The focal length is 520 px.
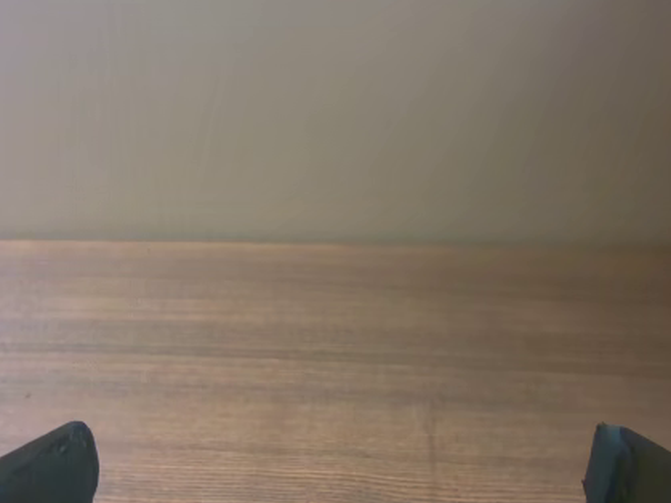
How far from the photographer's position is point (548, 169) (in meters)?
0.586

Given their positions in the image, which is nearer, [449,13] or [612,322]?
[612,322]

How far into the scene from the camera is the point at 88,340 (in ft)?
1.475

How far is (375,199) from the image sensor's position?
613 mm

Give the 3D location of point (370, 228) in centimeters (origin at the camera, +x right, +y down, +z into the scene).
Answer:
(4.3, -2.8, 63.0)

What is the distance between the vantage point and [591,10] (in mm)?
512

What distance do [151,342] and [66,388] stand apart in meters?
0.075

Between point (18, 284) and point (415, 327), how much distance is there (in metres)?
0.408

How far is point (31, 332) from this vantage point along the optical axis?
46.1cm

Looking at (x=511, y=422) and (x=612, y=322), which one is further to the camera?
(x=612, y=322)

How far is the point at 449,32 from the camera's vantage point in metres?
0.529

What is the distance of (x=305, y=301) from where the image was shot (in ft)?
1.661

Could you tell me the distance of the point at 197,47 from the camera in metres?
0.546

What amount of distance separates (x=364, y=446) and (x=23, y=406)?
0.247m

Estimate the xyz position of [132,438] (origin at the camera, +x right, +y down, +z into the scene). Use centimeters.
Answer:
(-13.5, 12.4, 34.6)

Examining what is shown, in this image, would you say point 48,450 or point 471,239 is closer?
point 48,450

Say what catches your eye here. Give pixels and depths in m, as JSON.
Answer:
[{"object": "wall", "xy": [322, 103], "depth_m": 0.566}]

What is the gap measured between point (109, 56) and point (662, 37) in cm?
57.2
